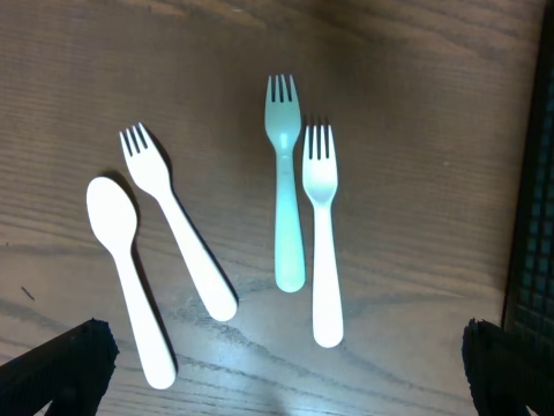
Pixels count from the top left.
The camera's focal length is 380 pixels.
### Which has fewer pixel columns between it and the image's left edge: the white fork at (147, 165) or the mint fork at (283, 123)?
the white fork

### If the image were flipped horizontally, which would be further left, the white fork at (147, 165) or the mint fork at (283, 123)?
the mint fork

